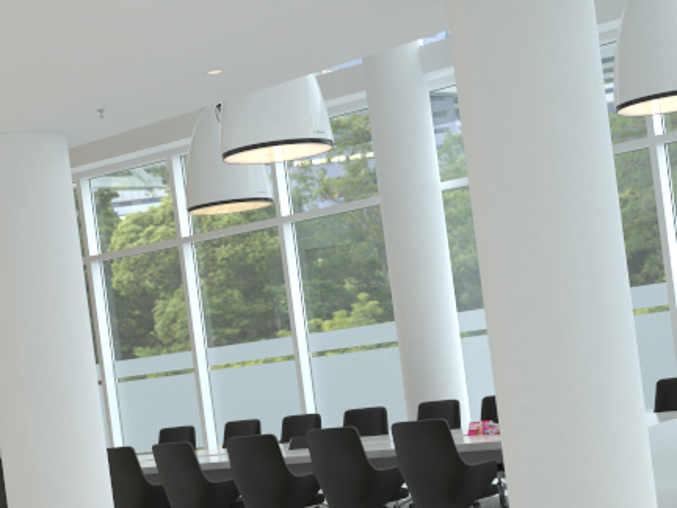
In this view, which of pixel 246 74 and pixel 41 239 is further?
pixel 41 239

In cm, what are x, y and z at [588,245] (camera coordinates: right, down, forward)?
(108, -3, 604)

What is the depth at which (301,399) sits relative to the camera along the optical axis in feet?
53.2

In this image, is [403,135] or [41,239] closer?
[41,239]

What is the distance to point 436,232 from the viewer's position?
14455 millimetres

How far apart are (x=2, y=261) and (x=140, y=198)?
9.32 meters

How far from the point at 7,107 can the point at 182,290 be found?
9.66m

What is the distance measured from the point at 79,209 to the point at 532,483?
13.2 m

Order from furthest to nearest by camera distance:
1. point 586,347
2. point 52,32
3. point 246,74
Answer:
point 246,74
point 52,32
point 586,347

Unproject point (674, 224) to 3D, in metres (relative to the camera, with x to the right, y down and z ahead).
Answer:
(3.25, -0.27, 13.50)

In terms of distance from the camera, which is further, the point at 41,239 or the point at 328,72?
the point at 328,72

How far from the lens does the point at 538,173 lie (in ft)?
19.8

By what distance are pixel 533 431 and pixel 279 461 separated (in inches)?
179

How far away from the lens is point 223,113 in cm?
1069

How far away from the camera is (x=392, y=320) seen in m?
15.6

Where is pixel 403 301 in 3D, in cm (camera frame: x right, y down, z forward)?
(67, 50, 1442)

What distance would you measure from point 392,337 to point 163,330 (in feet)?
11.5

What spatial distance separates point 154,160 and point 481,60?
463 inches

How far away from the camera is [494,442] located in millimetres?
9800

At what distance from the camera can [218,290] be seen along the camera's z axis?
1715cm

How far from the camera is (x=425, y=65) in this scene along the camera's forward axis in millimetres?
14655

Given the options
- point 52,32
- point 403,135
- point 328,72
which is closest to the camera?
point 52,32

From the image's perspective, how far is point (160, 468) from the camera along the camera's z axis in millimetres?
11019
